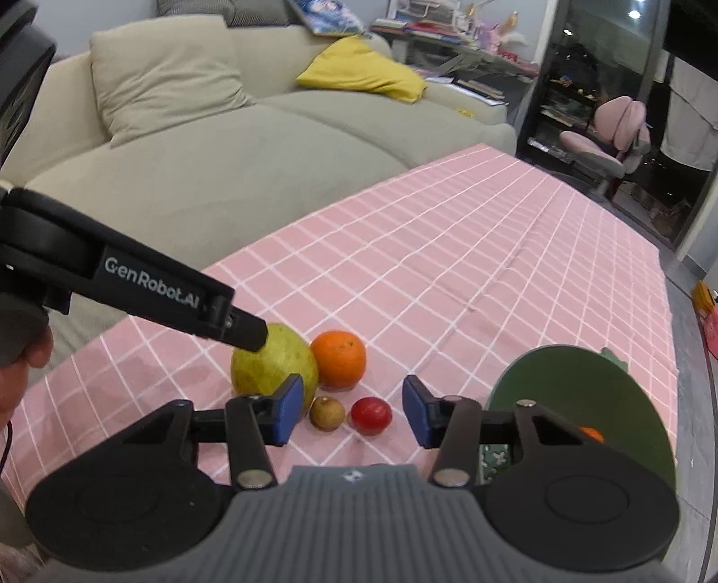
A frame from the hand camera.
Report the depth value at pixel (298, 350).
1. 21.9 cm 2. 31.2 cm
1
Assess if pixel (359, 313) is at a larger distance from the camera than pixel (235, 238).
1. No 2. Yes
1
Determine whether pixel (518, 254) is located at a distance greater than 20 cm from the camera.
1. No 2. Yes
2
Distance of pixel (367, 386) from the lens?
1. 4.5 cm 2. 14.8 cm 3. 27.0 cm 4. 8.2 cm
3
Determine the distance from pixel (518, 254) to pixel (298, 350).
1. 61.2 cm 2. 22.7 cm 3. 37.2 cm 4. 100.4 cm
3
From this vantage point, how far off is pixel (294, 313)?
1. 31.5 cm 2. 87.3 cm 3. 44.2 cm 4. 62.2 cm
1
Is pixel (427, 151) nearer than 32 cm to the camera or not?
1. Yes 2. No
2
